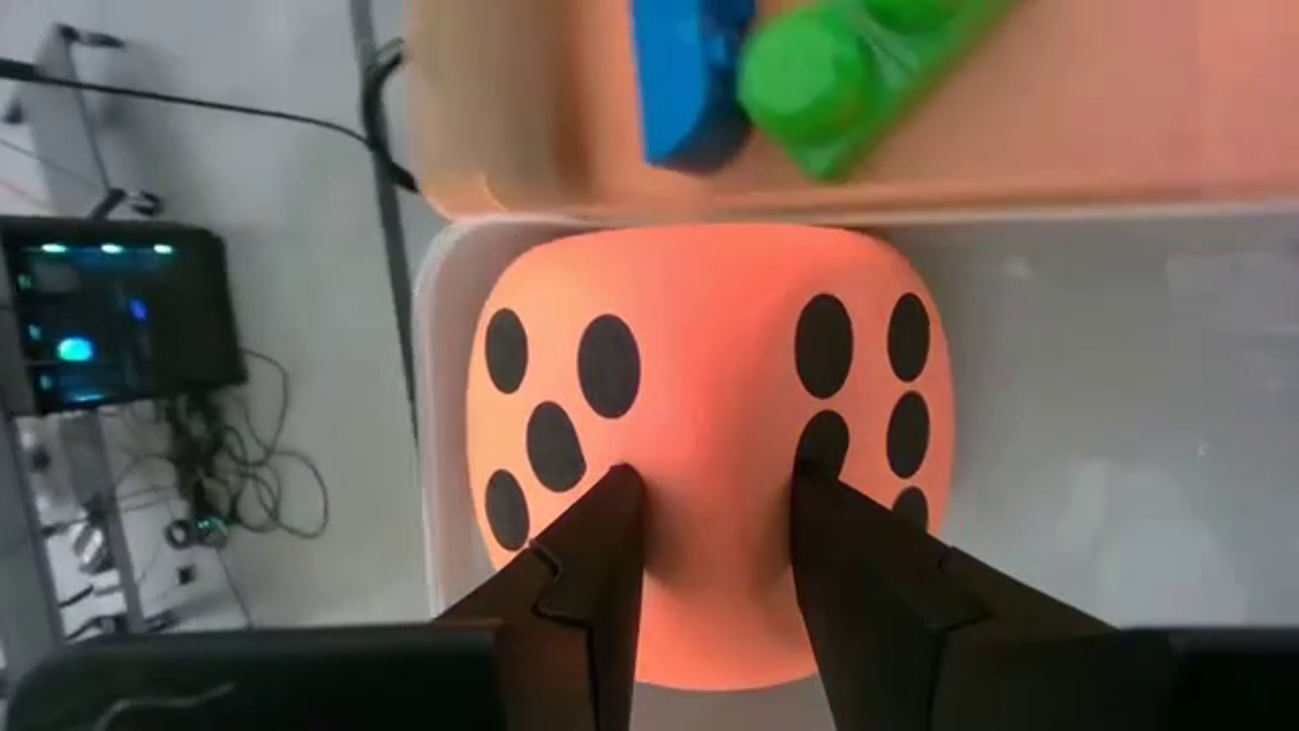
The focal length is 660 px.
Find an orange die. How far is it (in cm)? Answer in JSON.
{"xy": [711, 354], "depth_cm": 9.2}
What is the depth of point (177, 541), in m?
2.205
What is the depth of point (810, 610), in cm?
9.3
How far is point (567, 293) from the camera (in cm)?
10.7
